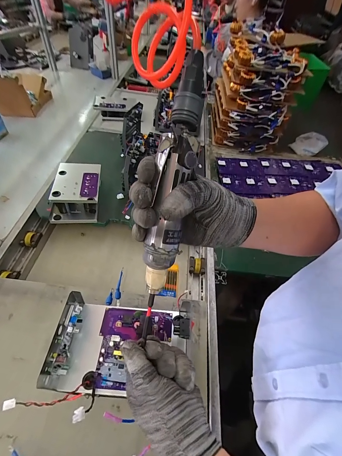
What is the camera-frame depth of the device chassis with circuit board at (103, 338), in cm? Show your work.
Opposite edges: (61, 314), (178, 338)
Actual size parallel to the image plane ≈ 21.4 cm
Size in the image = √((178 - 61)² + (338 - 314)²) = 119 px
Focal length ≈ 220 px
Distance = focal length × actual size / size in the image = 220 × 21.4 / 119 = 39.6 cm
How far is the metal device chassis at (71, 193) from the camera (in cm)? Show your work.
Opposite edges: (74, 163), (74, 223)
Actual size parallel to the image plane ≈ 21.2 cm
Size in the image = 223 - 163 = 60 px
Distance = focal length × actual size / size in the image = 220 × 21.2 / 60 = 77.7 cm
